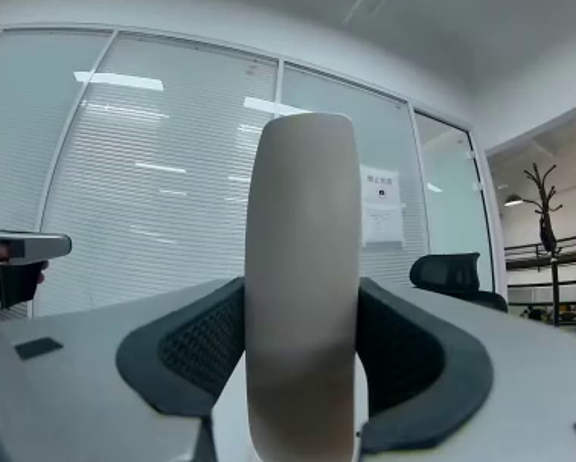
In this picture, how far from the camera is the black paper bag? I don't see a black paper bag.
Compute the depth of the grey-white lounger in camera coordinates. I'd need a view that shows the grey-white lounger, and this one doesn't.
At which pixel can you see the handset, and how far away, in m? (304, 273), 0.09 metres
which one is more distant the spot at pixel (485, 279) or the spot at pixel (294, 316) the spot at pixel (485, 279)
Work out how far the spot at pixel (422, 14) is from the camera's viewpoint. roughly 1.39 metres
